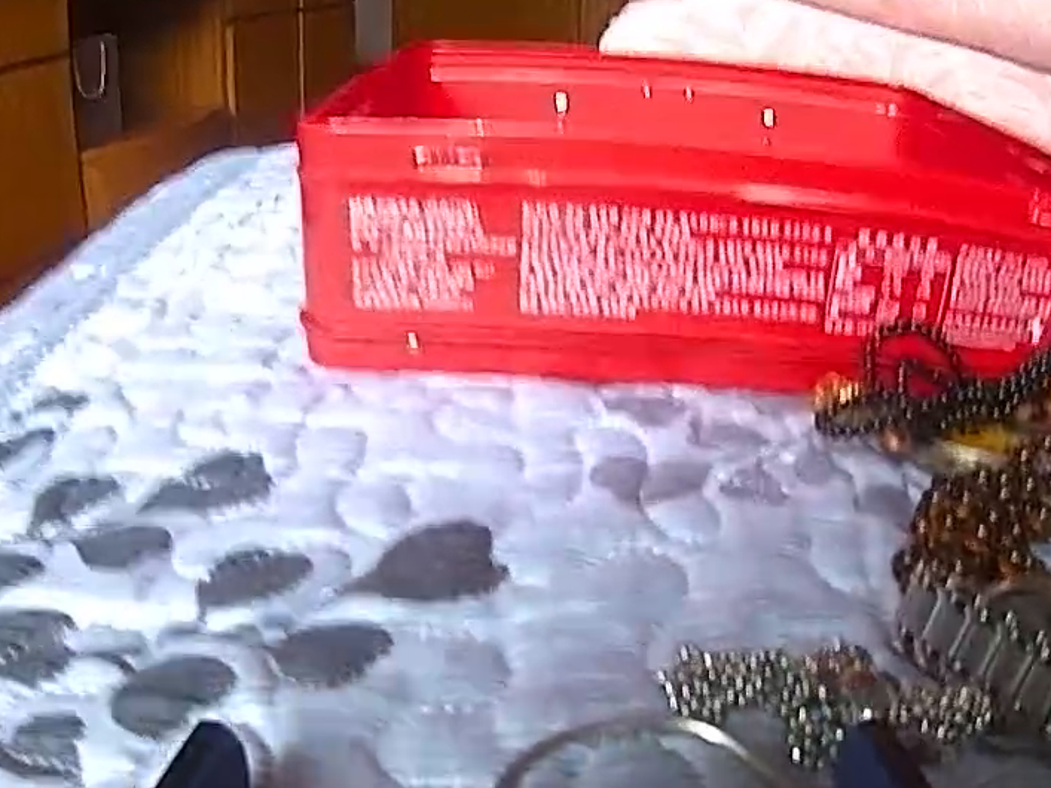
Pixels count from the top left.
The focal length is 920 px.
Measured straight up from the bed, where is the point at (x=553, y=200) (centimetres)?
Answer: 4.8 cm.
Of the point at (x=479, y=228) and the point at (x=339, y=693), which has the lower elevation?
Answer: The point at (x=339, y=693).
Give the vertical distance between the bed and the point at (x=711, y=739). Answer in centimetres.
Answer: 0.0 cm.
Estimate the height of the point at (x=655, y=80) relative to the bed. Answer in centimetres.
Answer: 5.7 cm.
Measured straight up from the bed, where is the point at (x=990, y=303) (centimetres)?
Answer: 3.2 cm.
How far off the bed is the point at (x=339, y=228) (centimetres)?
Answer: 4.0 cm.
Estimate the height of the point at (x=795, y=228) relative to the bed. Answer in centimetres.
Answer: 4.6 cm.
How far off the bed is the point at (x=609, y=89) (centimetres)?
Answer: 5.1 cm.
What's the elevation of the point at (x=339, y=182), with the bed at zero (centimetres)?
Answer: 5.2 cm.
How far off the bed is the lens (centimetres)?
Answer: 10.3 cm.
